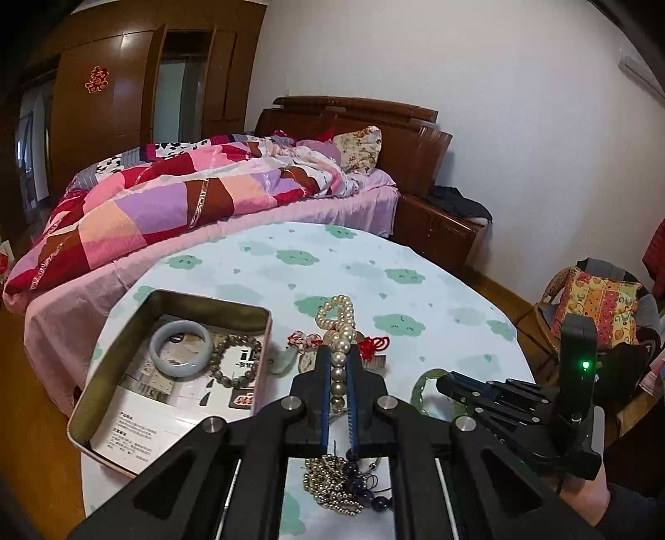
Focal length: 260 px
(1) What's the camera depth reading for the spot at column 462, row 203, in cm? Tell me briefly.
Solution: It's 140.3 centimeters away.
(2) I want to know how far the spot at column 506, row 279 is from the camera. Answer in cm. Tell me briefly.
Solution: Looks like 152.0 centimeters.
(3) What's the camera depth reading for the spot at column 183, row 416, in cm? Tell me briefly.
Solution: I'd say 17.7 centimeters.
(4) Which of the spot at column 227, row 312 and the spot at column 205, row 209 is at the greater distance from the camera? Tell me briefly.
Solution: The spot at column 205, row 209 is the more distant one.
